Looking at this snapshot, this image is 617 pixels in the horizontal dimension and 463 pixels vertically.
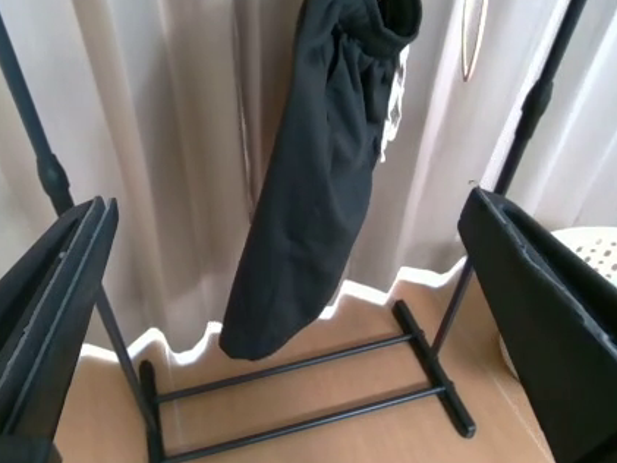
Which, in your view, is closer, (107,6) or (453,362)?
(107,6)

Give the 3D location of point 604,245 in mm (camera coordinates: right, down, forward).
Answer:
(762, 35, 1348)

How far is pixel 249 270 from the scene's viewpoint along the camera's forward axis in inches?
23.15

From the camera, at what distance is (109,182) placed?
0.924 metres

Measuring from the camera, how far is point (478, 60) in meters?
1.070

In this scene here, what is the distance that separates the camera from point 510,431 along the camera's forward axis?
1257 mm

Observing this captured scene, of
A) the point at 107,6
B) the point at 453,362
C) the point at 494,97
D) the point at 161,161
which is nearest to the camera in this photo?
the point at 107,6

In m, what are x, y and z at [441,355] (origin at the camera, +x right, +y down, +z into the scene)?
(0.366, 0.345, 1.405)

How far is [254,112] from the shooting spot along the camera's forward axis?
87.3cm

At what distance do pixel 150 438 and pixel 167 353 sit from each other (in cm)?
25.8

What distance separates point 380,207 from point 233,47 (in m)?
0.621

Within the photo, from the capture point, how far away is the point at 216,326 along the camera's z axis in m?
1.384

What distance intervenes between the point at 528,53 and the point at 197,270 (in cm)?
87.9

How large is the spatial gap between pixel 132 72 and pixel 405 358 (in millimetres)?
1032

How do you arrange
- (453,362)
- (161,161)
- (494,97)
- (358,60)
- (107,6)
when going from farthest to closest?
1. (453,362)
2. (494,97)
3. (161,161)
4. (107,6)
5. (358,60)

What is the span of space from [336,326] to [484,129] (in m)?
0.670

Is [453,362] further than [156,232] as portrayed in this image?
Yes

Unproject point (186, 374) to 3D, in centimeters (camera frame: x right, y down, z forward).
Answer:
(-33.9, 39.4, 130.6)

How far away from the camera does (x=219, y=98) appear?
847 millimetres

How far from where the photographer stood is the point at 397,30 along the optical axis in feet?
2.015

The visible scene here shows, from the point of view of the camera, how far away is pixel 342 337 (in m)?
1.424

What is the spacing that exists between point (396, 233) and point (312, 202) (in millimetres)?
816

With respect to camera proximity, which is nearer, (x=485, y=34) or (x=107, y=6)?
(x=107, y=6)
